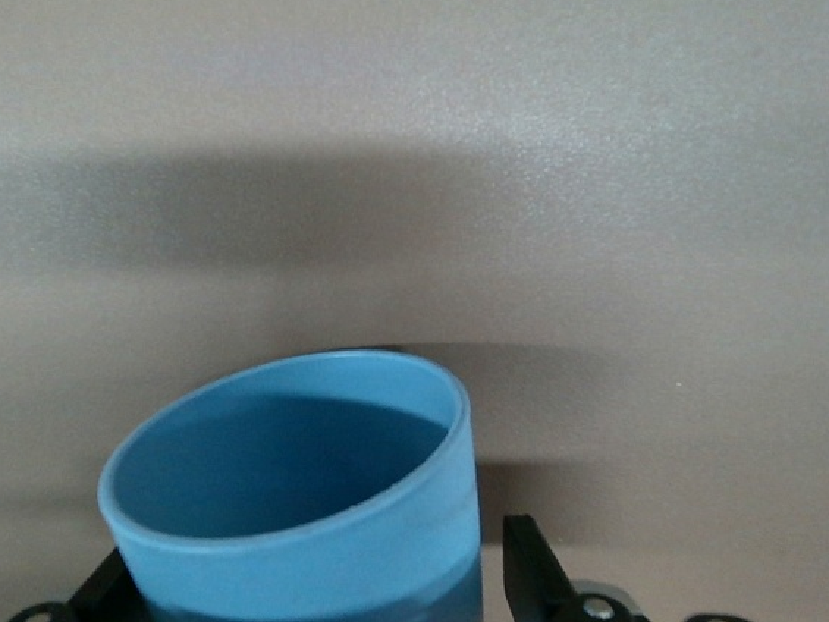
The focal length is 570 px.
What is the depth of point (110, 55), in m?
0.137
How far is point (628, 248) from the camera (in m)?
0.140
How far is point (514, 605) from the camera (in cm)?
13.6
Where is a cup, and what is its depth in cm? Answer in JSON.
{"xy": [291, 509], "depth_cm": 15.7}
